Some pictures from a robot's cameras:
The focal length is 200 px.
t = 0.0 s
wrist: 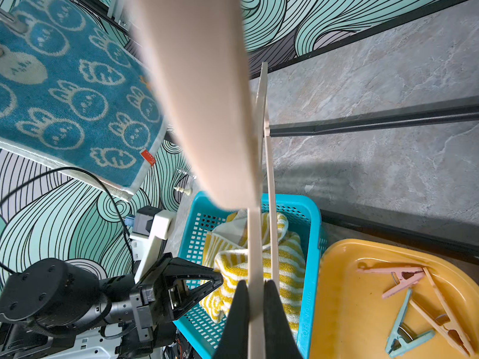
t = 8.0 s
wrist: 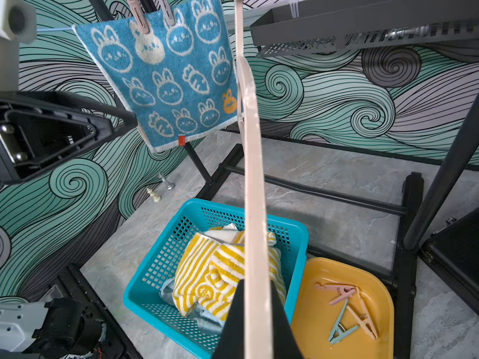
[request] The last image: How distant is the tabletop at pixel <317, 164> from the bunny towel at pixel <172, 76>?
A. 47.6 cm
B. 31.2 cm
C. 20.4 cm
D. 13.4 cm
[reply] A
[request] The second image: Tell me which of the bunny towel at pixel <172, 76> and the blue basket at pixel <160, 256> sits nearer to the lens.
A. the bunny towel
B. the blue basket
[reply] A
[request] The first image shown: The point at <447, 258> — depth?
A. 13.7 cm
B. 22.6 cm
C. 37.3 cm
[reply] B
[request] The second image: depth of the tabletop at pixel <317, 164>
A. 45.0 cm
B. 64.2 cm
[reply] B
